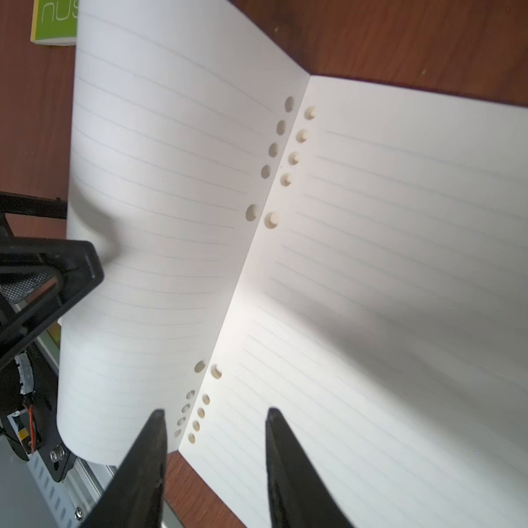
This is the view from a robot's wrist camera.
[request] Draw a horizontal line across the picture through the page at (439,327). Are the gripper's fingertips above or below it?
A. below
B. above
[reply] A. below
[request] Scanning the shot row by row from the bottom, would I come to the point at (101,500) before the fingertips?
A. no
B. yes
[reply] B. yes
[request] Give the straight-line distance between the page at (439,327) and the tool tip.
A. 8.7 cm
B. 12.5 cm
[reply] A. 8.7 cm
